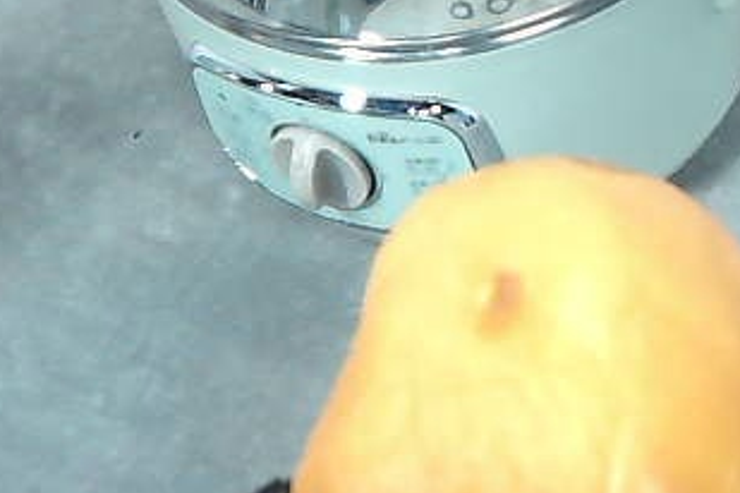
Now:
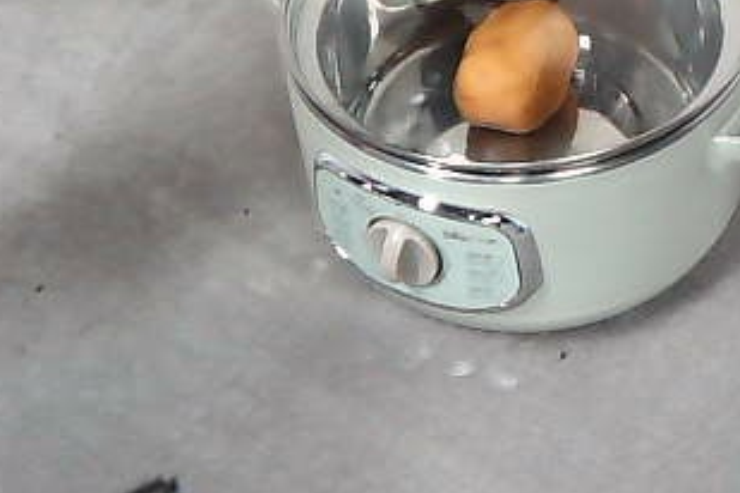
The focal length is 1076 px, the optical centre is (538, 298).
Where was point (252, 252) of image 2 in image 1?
[148, 186]
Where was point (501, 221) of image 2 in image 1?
[443, 111]
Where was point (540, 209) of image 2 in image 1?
[492, 88]
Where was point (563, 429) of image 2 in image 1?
hidden
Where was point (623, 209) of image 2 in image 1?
[597, 80]
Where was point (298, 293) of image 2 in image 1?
[208, 232]
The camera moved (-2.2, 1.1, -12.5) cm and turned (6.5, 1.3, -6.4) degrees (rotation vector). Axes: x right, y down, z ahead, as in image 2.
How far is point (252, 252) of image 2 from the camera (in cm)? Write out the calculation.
In image 1: (148, 186)
Lens distortion: small
With the camera's turn undone = (148, 186) rotated by (-6.5, -1.3, 6.4) degrees = (131, 264)
Shift in x = 131 − 252 = -121 px
Pixels from centre = 131 − 538 = -407 px
Depth = (focal length × move right − pixels from centre × move ahead) / shift = (1076 × (-2.2) − (-407) × (-12.5)) / (-121) = (-2367.2 − 5087.5) / (-121) = -7454.7 / (-121) = 61.6 cm
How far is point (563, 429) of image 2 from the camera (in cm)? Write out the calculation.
In image 1: hidden, so can't triangulate
Depth ≈ 54.5 cm
